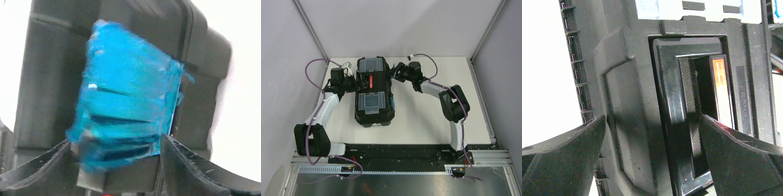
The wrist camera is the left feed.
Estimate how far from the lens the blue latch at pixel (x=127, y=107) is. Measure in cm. 15.0 cm.
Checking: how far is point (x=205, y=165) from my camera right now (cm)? 9.2 cm.
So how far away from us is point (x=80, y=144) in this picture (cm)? 13.8 cm or so.
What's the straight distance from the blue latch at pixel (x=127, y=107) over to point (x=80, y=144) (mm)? Estimated: 39 mm.
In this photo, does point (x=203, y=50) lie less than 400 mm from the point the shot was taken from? Yes
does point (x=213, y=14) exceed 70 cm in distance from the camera No
